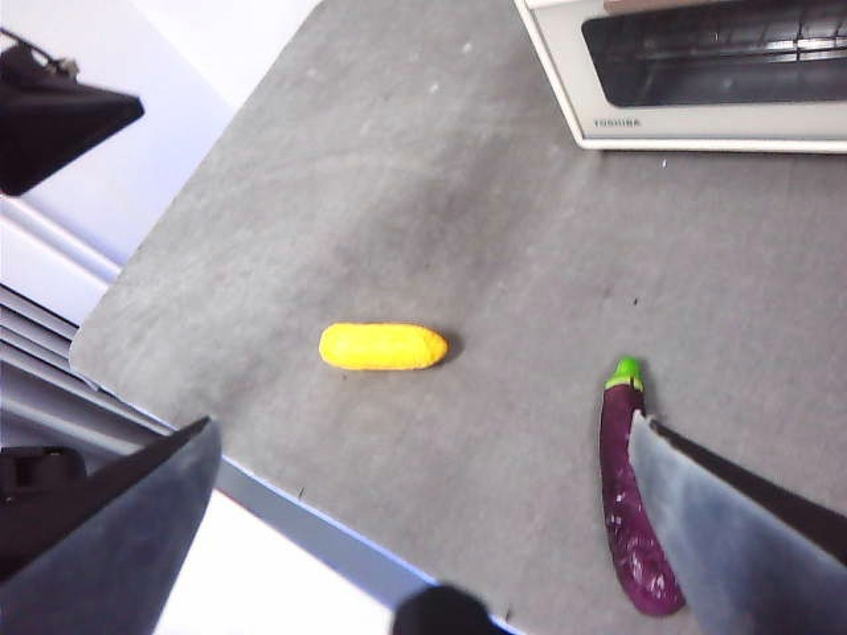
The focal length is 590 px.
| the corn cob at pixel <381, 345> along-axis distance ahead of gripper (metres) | 0.367 |
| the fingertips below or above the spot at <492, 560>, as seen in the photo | above |
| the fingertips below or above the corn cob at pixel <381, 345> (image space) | below |
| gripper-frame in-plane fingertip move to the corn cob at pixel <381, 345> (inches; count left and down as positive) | [+1.8, +5.5] |
